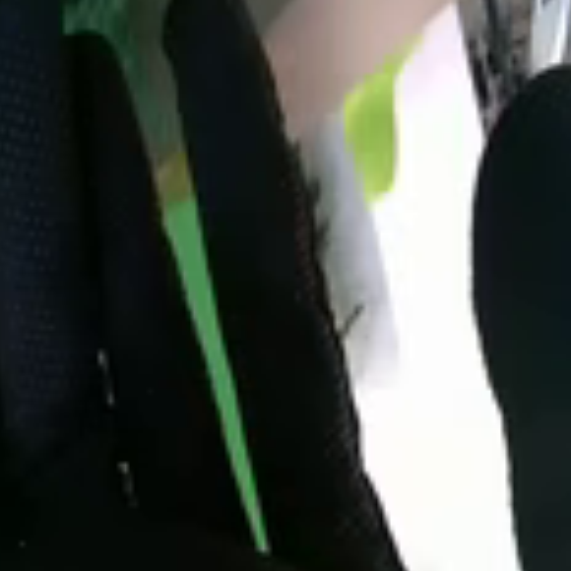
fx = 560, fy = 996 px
Q: Under 5 feet from the camera, the spot at (435,292)? Answer in JSON.
A: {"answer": false}
Q: What depth does the camera see the spot at (391,366) at? In feet, please. Roughly is fine. Answer in JSON.
A: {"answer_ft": 11}
Q: How far do you reckon the spot at (347,278) is from the spot at (435,292)? In feet, please. Roughly is fine. Answer in JSON.
A: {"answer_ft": 2}
Q: I need to know if the spot at (347,278) is closer than 20 feet to the camera. Answer in JSON.
A: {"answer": true}
Q: Tell me the distance from the viewpoint to the spot at (366,164). In feet, please. Roughly is fine. Answer in JSON.
A: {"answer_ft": 11}
Q: Tell me how far it is between the spot at (366,164) and the spot at (391,361). In feet, please. Roughly is fine. Answer in JSON.
A: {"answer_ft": 2}
Q: I'd like to know the distance between the spot at (455,371) and the spot at (381,312). In feet, please. Roughly is fine. Answer in JSON.
A: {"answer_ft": 2}
